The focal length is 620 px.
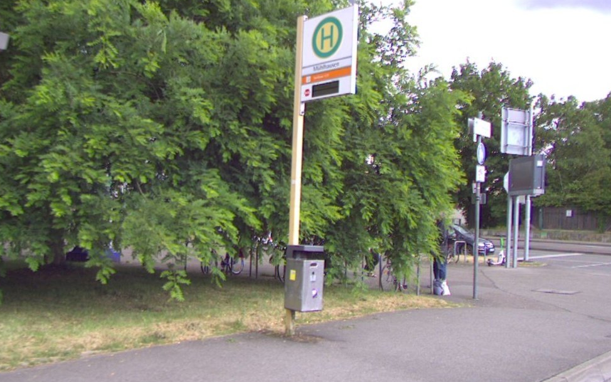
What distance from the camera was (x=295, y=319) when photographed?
806cm

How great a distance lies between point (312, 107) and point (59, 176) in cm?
359

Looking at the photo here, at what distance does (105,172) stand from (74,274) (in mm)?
5119

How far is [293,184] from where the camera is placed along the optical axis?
870 cm

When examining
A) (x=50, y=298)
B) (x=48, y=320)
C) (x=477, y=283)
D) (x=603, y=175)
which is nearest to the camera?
(x=48, y=320)

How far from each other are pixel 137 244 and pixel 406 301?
558cm

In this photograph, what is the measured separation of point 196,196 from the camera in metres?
8.05

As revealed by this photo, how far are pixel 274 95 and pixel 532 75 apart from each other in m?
57.8

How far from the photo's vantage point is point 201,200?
7456 millimetres

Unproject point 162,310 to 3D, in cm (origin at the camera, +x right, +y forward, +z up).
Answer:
(-184, 787, -149)

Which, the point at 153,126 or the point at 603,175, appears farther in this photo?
the point at 603,175

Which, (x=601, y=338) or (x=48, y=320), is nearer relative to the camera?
(x=48, y=320)

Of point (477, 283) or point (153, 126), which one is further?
point (477, 283)

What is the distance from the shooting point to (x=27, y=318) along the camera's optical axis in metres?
7.04

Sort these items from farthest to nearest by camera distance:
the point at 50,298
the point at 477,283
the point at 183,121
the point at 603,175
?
the point at 603,175 → the point at 477,283 → the point at 50,298 → the point at 183,121

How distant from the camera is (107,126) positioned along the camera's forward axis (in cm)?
702

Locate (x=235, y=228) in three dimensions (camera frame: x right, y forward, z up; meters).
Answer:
(-0.96, 8.50, -0.48)

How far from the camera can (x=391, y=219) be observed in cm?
1074

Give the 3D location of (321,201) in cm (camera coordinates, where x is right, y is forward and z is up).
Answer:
(20, 883, -14)

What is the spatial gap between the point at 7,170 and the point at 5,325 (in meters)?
2.04

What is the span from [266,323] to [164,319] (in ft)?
4.34

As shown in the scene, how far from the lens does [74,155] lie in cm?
679

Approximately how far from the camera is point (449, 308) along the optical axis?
10077 mm
